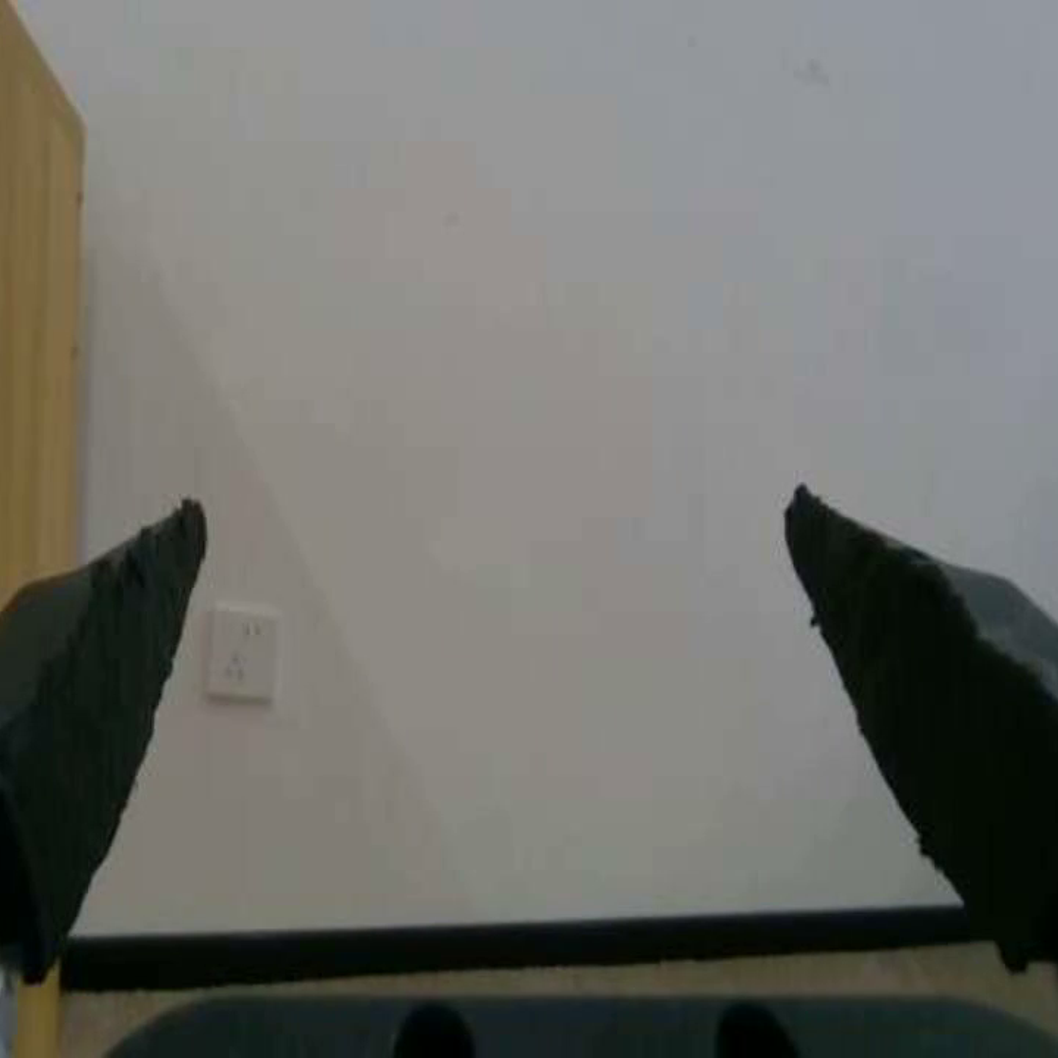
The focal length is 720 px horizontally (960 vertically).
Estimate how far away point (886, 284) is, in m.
1.045
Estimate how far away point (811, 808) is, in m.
1.071
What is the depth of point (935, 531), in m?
1.080
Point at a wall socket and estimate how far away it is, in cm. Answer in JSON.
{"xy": [243, 670], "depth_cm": 90.4}
